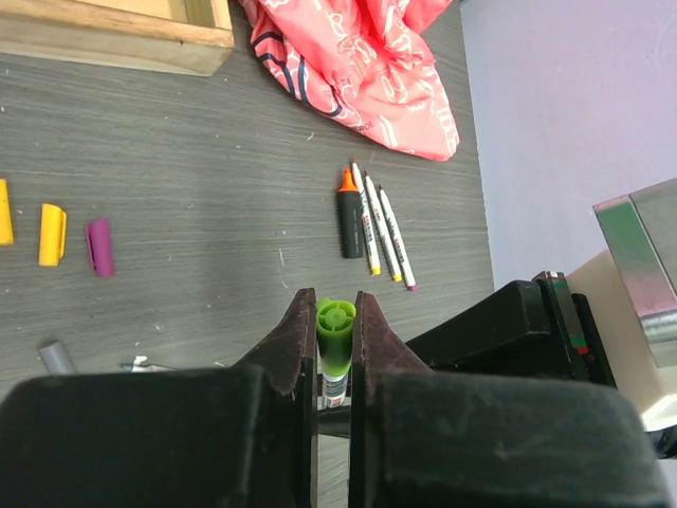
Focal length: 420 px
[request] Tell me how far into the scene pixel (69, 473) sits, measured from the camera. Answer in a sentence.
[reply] In this image, the depth of pixel (69, 473) is roughly 30 mm.
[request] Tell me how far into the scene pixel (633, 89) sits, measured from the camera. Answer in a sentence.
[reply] In this image, the depth of pixel (633, 89) is roughly 538 mm.
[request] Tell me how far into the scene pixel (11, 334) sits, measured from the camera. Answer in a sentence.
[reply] In this image, the depth of pixel (11, 334) is roughly 267 mm.
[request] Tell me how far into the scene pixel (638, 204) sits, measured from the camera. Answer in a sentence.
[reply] In this image, the depth of pixel (638, 204) is roughly 110 mm.
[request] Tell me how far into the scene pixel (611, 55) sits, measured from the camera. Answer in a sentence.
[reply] In this image, the depth of pixel (611, 55) is roughly 554 mm.
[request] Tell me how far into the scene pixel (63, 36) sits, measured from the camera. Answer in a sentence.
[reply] In this image, the depth of pixel (63, 36) is roughly 277 mm.
